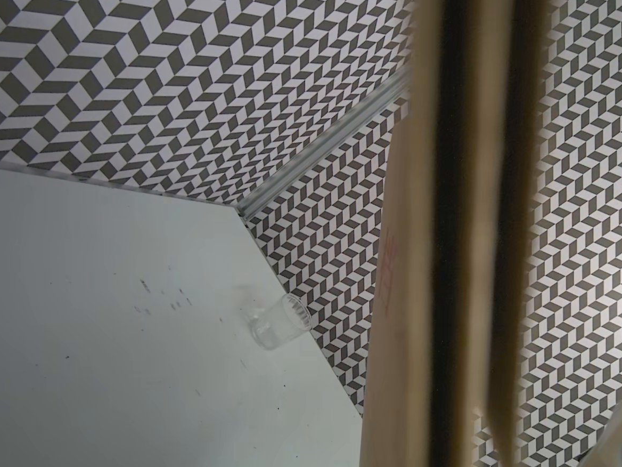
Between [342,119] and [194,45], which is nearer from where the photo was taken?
[194,45]

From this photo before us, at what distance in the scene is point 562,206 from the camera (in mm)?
620

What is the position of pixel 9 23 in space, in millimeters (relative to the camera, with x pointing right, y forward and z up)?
(-259, 437, 177)

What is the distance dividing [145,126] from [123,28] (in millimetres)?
144

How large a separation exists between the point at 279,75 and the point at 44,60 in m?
0.278

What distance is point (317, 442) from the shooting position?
62.2 cm

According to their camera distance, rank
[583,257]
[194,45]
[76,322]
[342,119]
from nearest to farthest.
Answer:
[76,322]
[194,45]
[583,257]
[342,119]

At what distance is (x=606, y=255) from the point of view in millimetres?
582

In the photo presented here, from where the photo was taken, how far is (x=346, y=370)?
836 mm

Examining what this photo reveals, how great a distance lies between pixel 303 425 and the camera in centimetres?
62.3

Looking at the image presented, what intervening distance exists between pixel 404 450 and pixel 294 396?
62.5cm

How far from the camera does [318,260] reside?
859 mm

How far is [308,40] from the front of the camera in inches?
23.41

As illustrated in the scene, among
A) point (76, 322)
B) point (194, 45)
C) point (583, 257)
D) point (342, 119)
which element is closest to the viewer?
point (76, 322)

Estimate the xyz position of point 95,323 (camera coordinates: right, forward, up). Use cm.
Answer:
(-23.6, 50.0, -10.1)

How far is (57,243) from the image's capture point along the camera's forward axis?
0.526m

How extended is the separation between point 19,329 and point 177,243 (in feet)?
0.817

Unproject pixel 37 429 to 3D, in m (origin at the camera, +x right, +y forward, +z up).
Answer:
(-0.233, 0.394, -0.166)

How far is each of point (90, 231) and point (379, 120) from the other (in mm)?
543

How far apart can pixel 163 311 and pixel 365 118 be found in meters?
0.520

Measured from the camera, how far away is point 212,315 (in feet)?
2.104

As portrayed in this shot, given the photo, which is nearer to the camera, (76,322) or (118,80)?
(76,322)

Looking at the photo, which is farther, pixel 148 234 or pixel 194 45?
pixel 148 234
